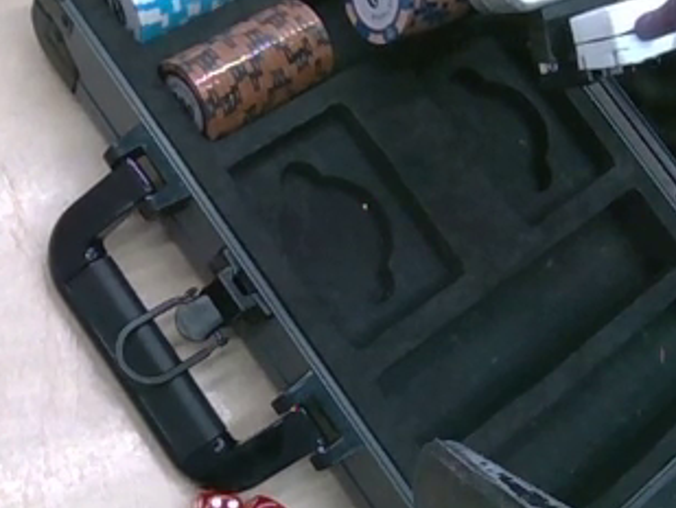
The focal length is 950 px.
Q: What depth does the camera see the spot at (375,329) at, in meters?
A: Somewhere near 0.400 meters.
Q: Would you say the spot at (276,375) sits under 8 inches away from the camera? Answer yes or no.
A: no
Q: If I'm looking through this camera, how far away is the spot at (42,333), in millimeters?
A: Looks like 385 millimeters.
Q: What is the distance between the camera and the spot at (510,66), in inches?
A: Roughly 19.0 inches.
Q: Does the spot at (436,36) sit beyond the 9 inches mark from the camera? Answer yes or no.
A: yes
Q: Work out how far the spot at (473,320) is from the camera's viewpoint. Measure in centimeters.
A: Somewhere near 43.1 centimeters.
